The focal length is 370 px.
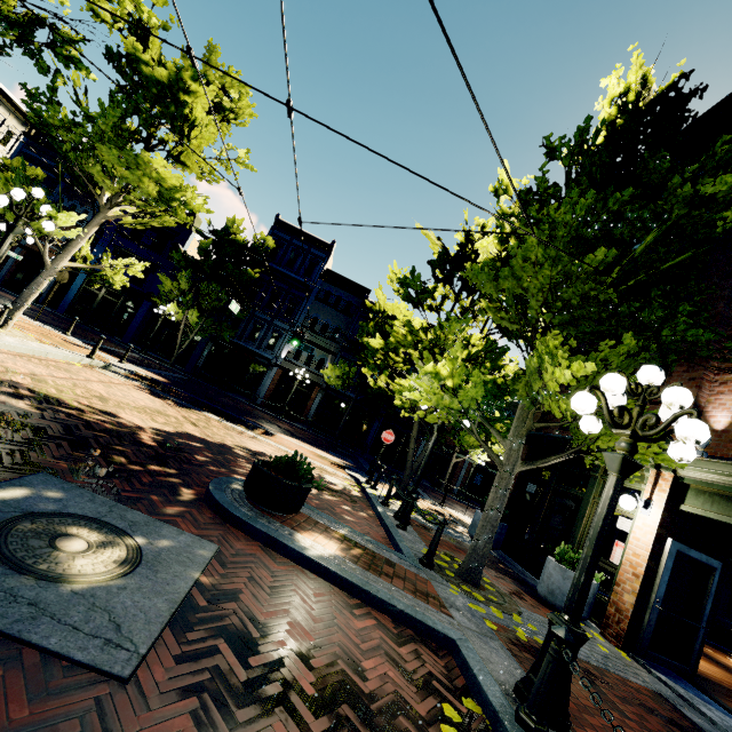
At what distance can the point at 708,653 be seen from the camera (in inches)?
412

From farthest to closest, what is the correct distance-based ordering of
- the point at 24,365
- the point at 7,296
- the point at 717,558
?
the point at 7,296 > the point at 24,365 > the point at 717,558

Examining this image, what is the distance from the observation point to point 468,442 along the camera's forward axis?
2411 cm

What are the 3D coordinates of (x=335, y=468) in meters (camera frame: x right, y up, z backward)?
(-1.17, -3.97, -14.18)

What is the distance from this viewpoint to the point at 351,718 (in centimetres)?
261

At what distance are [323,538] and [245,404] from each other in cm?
1951

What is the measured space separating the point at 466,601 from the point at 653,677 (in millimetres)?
3698

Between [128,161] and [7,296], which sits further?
[7,296]

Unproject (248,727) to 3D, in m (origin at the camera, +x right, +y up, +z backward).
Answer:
(-0.70, -2.17, -2.19)

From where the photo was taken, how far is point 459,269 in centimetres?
1456

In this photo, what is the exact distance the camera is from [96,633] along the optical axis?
2.33m

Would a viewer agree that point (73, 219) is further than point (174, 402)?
No

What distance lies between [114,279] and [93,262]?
1974 cm

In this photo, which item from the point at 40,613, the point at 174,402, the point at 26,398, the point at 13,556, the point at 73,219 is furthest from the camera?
the point at 174,402

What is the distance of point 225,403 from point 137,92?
43.7 feet

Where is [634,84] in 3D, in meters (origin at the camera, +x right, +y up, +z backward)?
(5.20, 5.46, -7.09)

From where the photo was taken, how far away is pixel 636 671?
6043 millimetres

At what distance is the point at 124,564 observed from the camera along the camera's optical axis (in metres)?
3.10

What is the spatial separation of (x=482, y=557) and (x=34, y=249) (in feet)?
119

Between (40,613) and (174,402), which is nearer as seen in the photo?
(40,613)

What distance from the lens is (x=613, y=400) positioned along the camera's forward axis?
4.29 metres

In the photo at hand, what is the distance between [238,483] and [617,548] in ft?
26.7

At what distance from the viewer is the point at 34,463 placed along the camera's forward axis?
162 inches
